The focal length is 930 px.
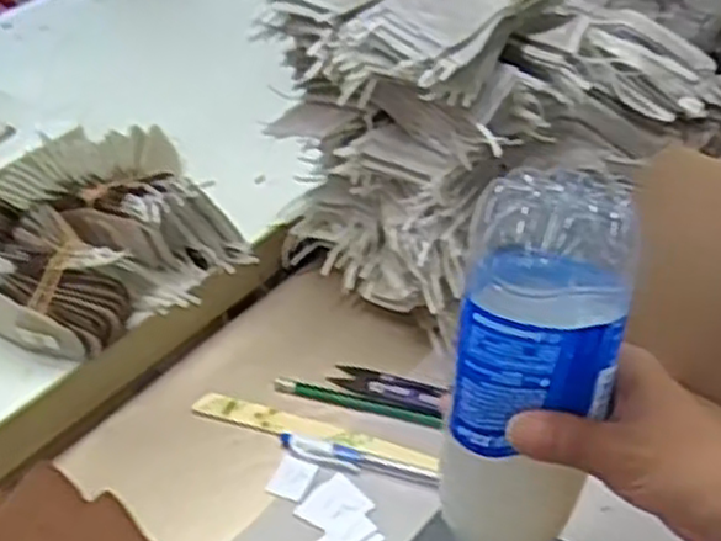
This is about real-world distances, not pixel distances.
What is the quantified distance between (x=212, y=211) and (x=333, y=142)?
0.330ft

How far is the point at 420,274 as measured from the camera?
1.934 ft

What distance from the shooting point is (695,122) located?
74.5cm

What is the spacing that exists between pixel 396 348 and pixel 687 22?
1.366 feet

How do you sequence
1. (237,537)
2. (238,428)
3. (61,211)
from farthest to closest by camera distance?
(61,211) > (238,428) > (237,537)

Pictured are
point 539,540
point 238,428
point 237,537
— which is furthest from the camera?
point 238,428

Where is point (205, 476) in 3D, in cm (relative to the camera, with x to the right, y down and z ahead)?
(-9.6, 12.8, 58.0)

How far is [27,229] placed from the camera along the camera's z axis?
649 mm

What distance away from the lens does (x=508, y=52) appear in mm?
590

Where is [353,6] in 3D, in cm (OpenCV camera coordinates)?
(-0.4, -16.1, 56.6)

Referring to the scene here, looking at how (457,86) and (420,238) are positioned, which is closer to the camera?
(457,86)

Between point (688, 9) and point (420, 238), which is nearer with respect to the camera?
point (420, 238)

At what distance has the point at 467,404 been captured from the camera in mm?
374

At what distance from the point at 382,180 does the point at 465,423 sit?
0.254m

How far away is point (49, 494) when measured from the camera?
1.903 feet

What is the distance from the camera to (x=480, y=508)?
0.416 m

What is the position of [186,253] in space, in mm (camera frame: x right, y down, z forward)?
(-125, -12, 675)

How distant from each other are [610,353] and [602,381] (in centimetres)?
1.4

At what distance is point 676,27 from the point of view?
2.639 feet

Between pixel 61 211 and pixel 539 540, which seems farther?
pixel 61 211

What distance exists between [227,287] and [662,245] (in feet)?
0.983

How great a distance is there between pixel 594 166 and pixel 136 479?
1.205 ft

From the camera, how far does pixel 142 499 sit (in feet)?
1.872
